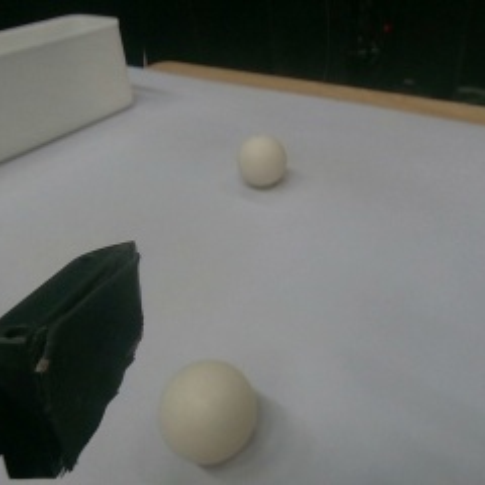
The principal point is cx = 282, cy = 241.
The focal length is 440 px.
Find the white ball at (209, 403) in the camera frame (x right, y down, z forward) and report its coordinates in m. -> (-0.028, 0.063, 0.170)
